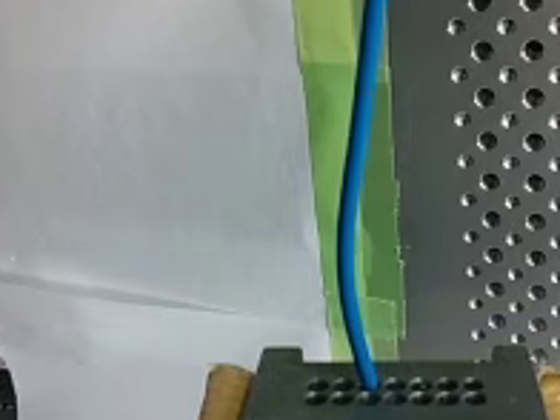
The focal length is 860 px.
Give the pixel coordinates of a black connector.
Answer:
(375,415)

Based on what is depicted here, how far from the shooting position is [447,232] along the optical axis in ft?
1.31

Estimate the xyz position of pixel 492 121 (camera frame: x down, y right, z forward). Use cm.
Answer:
(-3.8, 9.0, 36.0)

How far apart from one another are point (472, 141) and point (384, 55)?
53mm

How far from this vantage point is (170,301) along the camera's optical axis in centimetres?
50.8

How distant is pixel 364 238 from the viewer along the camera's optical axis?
419 mm

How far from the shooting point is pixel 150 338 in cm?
53.8

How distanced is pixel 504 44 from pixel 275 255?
0.556 ft

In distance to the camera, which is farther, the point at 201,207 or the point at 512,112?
the point at 201,207

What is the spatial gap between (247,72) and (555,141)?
140 millimetres

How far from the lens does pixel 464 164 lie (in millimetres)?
376

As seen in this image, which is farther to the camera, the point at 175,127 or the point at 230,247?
the point at 230,247

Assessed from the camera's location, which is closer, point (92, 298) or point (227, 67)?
point (227, 67)

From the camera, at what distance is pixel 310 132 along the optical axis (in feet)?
1.31

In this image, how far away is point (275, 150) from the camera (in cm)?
41.4

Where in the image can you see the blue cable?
(352,195)

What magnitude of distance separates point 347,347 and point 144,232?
0.422ft

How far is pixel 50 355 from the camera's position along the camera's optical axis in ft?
1.98

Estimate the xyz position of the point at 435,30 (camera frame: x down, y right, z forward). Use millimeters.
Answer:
(-73, 63, 348)
